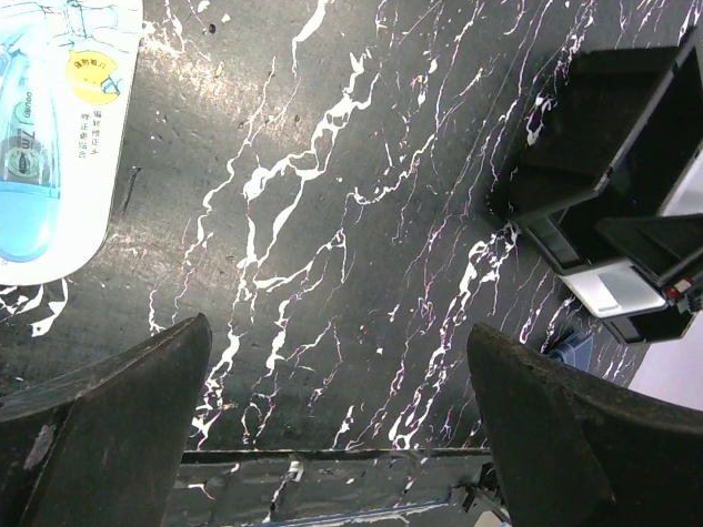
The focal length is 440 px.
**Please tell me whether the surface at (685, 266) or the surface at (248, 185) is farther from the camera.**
The surface at (685, 266).

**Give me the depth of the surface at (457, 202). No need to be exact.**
14 inches.

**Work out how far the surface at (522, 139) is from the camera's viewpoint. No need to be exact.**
15 inches.

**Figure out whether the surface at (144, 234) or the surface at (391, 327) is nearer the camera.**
The surface at (144, 234).

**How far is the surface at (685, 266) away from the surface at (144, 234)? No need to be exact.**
15 inches.

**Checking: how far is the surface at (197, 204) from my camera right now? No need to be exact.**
9 inches.

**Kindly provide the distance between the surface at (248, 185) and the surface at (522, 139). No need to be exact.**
10 inches.

